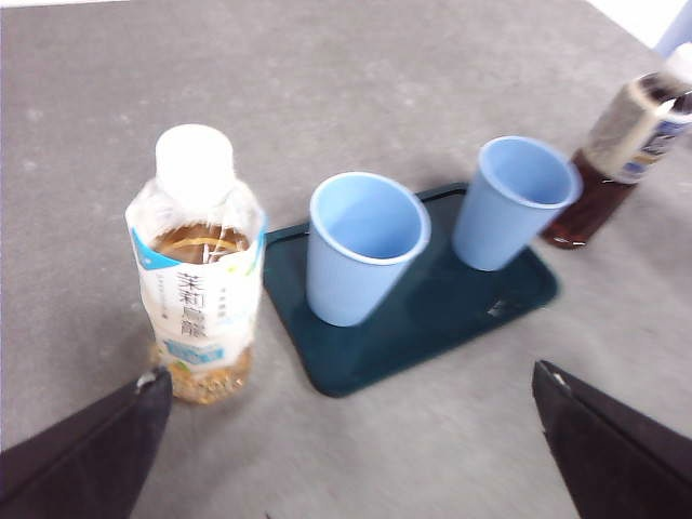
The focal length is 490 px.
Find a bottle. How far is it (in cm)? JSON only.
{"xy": [650, 112], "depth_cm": 38.2}
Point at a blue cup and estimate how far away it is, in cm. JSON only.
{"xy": [369, 222], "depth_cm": 39.0}
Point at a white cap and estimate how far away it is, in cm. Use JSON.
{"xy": [196, 175], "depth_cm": 20.2}
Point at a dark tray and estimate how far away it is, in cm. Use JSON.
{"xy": [443, 303], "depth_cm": 44.6}
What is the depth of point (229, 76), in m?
0.58
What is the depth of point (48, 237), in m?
0.41
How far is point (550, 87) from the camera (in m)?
0.73
